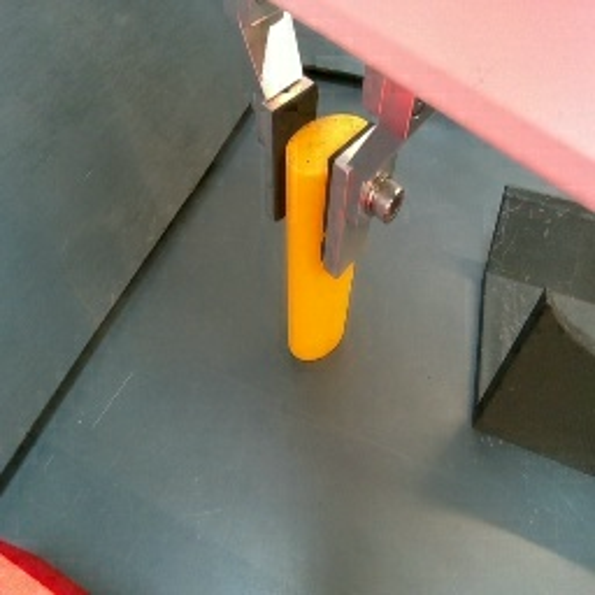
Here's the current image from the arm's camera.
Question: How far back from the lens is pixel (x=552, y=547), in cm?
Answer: ~15.5 cm

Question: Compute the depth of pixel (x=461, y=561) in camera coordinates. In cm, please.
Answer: ~15.4 cm

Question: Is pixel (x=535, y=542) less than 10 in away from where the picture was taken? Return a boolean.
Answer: true

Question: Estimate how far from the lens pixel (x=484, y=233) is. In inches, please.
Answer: ~9.6 in

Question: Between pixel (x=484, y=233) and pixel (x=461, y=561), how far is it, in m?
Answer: ~0.159 m

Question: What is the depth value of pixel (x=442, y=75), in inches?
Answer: ~2.6 in

